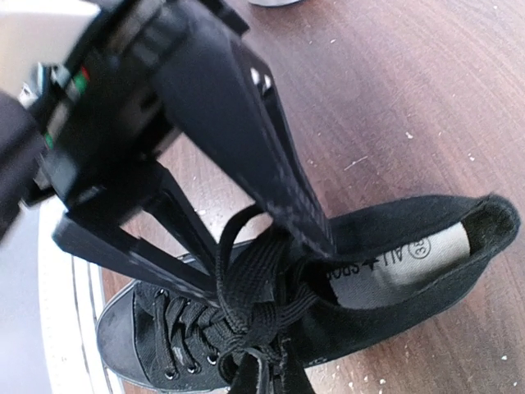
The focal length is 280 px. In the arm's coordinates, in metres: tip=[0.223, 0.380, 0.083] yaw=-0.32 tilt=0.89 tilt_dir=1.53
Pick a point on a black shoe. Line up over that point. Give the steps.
Black shoe: pixel (298, 309)
Where the gripper would land: (308, 332)
Error right in the image ≈ 0.008 m, after correcting for the viewing angle (in raw pixels, the point is left of the landing spot)
Error up in the image ≈ 0.013 m
Image right, in the arm's axes = (cos(yaw), sin(yaw)) = (cos(-0.32), sin(-0.32)) = (0.949, -0.315)
Image up, in the arm's axes = (-sin(yaw), cos(yaw)) = (0.315, 0.949)
Move = error right · image right + error up · image up = 0.008 · (0.949, -0.315) + 0.013 · (0.315, 0.949) = (0.012, 0.010) m
Target = tip + move = (0.223, 0.380) + (0.012, 0.010) = (0.235, 0.390) m
Length of the move = √(0.012² + 0.010²) = 0.016 m
Lined up to begin with (within 0.02 m)? 0.016 < 0.02, so yes
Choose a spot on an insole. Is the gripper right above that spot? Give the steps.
Insole: pixel (381, 281)
Where the gripper would land: (308, 332)
Error right in the image ≈ 0.044 m
Error up in the image ≈ 0.025 m
Image right, in the arm's axes = (cos(yaw), sin(yaw)) = (cos(-0.32), sin(-0.32)) = (0.949, -0.315)
Image up, in the arm's axes = (-sin(yaw), cos(yaw)) = (0.315, 0.949)
Move = error right · image right + error up · image up = 0.044 · (0.949, -0.315) + 0.025 · (0.315, 0.949) = (0.050, 0.010) m
Target = tip + move = (0.223, 0.380) + (0.050, 0.010) = (0.273, 0.390) m
Length of the move = √(0.050² + 0.010²) = 0.051 m
Lined up (within 0.02 m)? 0.051 ≥ 0.02, so no
